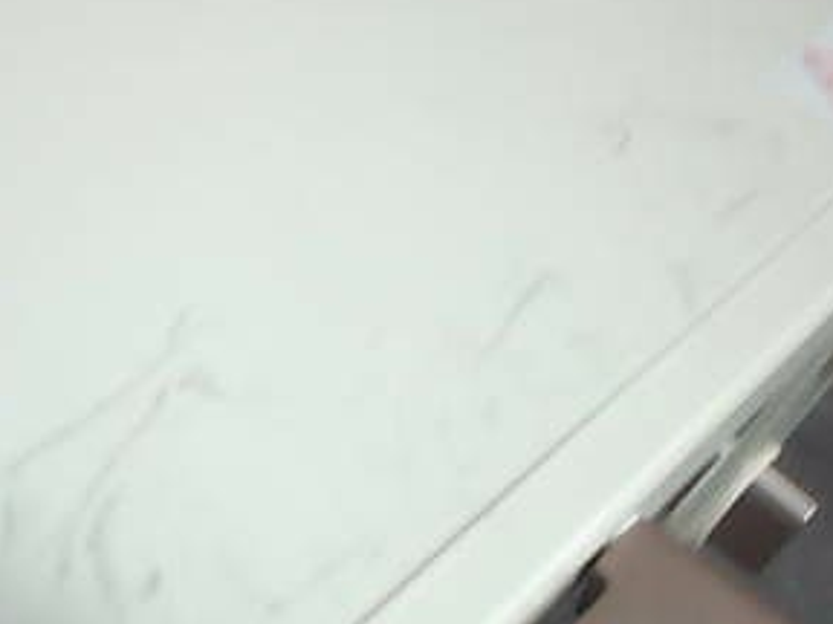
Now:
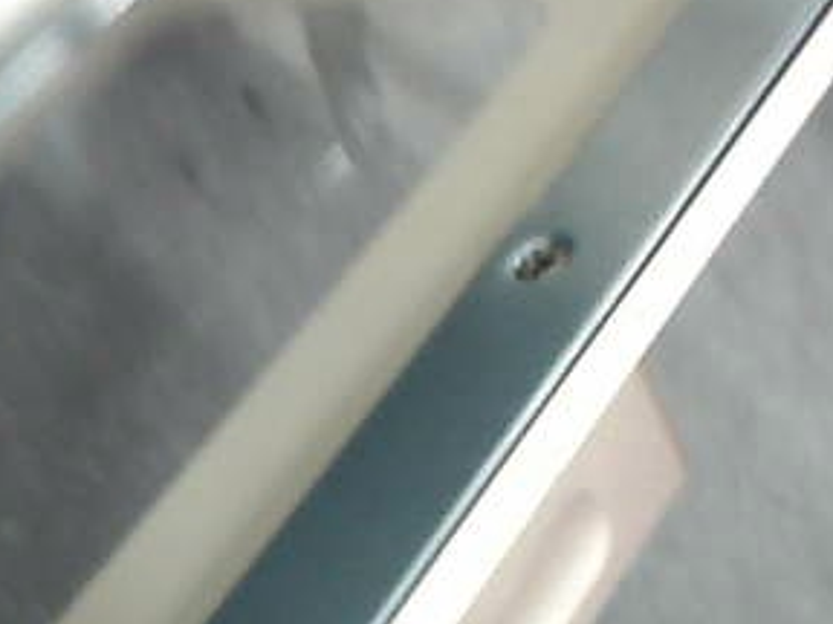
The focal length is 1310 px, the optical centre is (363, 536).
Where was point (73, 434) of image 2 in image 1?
out of view
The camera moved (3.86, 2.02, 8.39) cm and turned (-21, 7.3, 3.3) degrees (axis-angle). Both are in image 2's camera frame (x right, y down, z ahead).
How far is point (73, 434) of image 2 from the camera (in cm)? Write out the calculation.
Same point in image 1: out of view, so can't triangulate
Depth by eye ≈ 26.9 cm
